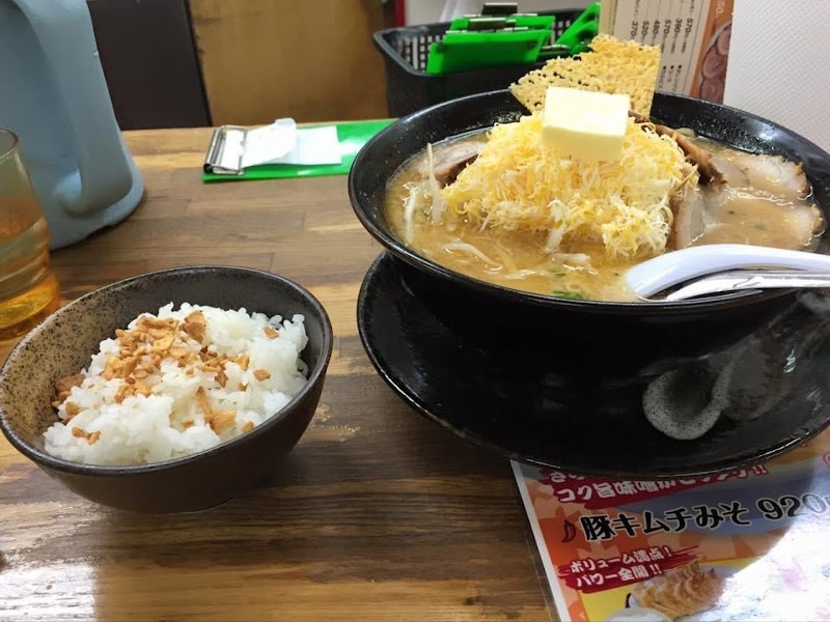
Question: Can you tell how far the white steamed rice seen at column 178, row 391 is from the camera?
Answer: The picture puts the white steamed rice seen at column 178, row 391 at a depth of 38.9 cm.

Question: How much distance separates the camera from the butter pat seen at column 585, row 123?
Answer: The butter pat seen at column 585, row 123 is at a depth of 43.6 cm.

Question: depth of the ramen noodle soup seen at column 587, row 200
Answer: The ramen noodle soup seen at column 587, row 200 is at a depth of 43.9 cm.

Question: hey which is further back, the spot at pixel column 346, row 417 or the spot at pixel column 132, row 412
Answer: As for the spot at pixel column 346, row 417 and the spot at pixel column 132, row 412, the farther away is the spot at pixel column 346, row 417.

